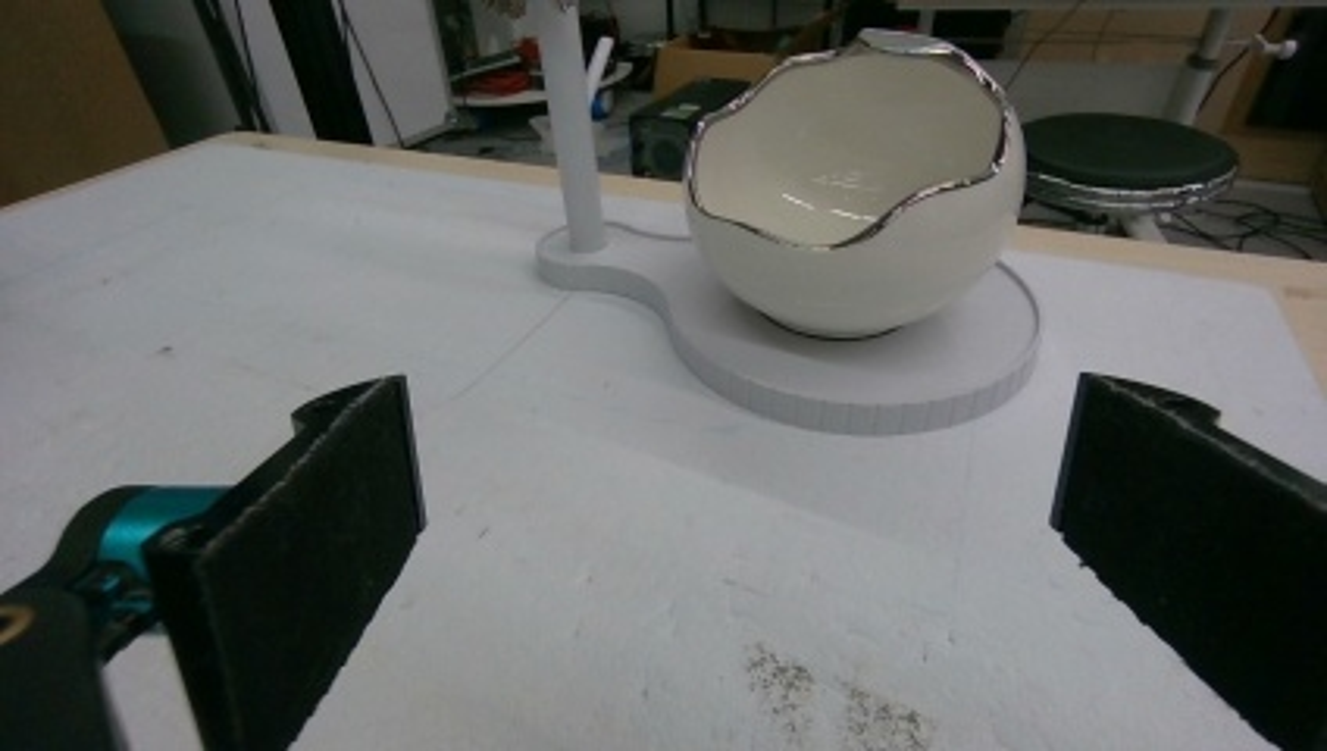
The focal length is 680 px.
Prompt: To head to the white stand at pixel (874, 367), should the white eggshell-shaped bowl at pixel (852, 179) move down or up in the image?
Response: Down.

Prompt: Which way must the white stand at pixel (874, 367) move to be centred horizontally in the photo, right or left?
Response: Left.

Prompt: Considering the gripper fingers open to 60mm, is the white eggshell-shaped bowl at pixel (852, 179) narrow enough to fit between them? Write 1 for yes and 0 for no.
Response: 0

